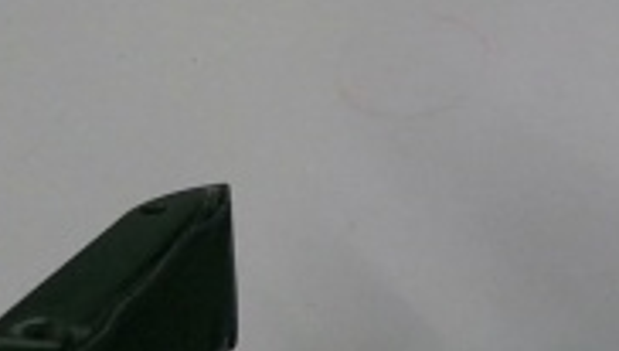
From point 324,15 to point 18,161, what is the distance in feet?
0.282

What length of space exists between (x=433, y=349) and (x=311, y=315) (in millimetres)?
26

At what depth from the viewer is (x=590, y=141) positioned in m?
0.157

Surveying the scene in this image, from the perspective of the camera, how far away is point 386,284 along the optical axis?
14.9cm

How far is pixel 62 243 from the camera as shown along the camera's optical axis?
7.05 inches

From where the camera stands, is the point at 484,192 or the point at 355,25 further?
the point at 355,25

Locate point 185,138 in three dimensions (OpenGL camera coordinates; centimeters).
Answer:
(-2.9, 0.9, -19.1)

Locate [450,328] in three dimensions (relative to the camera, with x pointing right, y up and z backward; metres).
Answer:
(0.027, -0.029, -0.139)

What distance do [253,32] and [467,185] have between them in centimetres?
8.2

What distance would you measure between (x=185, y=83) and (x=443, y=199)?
8.1cm

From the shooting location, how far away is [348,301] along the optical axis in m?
0.149

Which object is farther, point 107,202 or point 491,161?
point 107,202

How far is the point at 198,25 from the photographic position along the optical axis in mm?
218

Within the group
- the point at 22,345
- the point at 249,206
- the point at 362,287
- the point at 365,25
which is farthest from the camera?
the point at 365,25

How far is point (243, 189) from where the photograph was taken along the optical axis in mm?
175

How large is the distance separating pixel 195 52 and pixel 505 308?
0.115 metres

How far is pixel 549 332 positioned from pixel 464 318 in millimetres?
16

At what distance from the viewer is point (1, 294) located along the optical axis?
174 mm

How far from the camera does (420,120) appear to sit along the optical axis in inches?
6.86

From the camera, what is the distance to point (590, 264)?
139 mm

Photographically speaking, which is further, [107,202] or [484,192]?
[107,202]

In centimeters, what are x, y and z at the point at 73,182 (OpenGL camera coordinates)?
(-5.5, -0.2, -19.1)

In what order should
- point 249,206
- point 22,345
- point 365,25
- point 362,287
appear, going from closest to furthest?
point 22,345 < point 362,287 < point 249,206 < point 365,25
